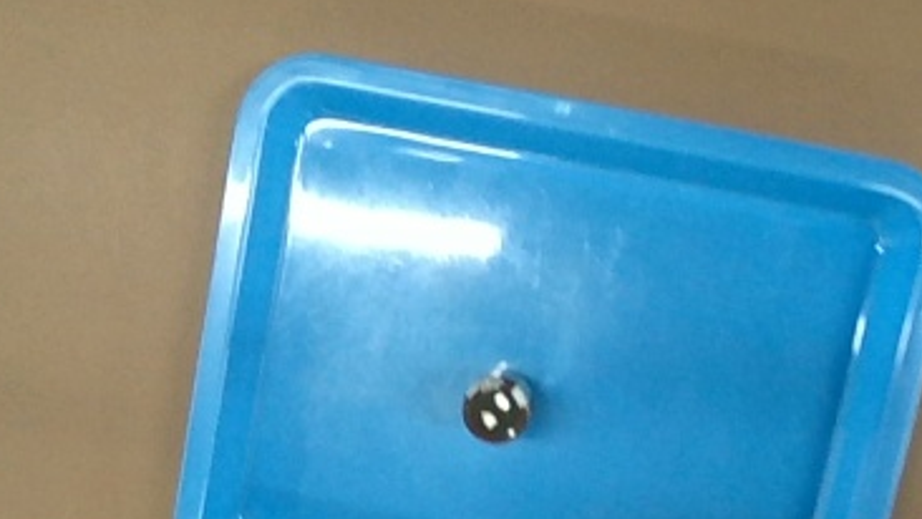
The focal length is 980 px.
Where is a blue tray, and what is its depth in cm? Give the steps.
Pixel: (709, 303)
Edge pixels: (206, 314), (903, 454)
Apparent size = √((903 − 206)² + (454 − 314)²) = 711 px
Physical size ≈ 33.5 cm
Distance from the camera = focal length × physical size / apparent size = 980 × 33.5 / 711 = 46.2 cm
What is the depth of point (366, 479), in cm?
49.8
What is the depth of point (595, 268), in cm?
47.7
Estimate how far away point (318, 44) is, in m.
0.47
